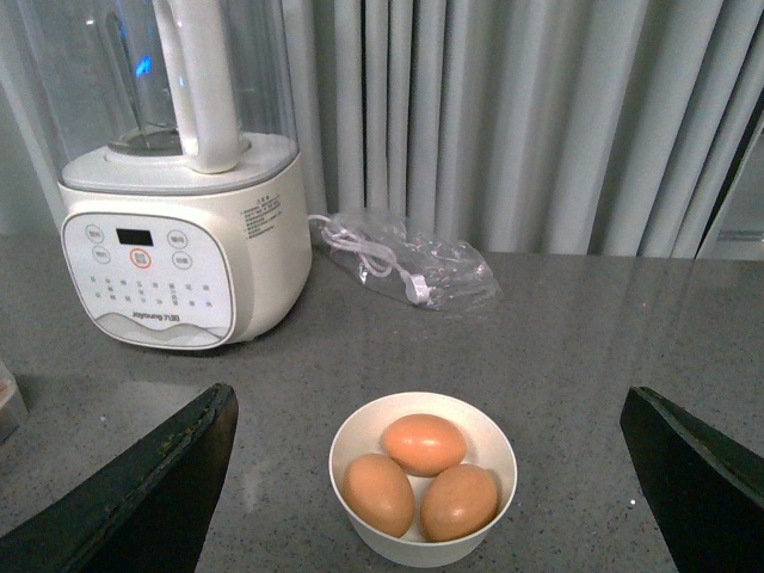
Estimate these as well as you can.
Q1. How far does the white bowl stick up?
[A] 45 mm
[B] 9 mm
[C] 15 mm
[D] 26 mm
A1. A

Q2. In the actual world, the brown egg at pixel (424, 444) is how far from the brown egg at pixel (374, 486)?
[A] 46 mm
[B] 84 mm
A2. A

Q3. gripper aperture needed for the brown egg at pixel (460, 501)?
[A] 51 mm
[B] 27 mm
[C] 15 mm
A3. A

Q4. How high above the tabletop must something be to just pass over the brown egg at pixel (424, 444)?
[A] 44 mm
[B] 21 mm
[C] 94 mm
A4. A

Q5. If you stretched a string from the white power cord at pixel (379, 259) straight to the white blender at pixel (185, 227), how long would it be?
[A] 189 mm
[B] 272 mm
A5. B

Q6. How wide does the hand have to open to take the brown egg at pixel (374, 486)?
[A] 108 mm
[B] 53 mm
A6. B

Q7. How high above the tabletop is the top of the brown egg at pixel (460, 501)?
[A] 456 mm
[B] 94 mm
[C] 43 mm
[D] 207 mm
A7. C

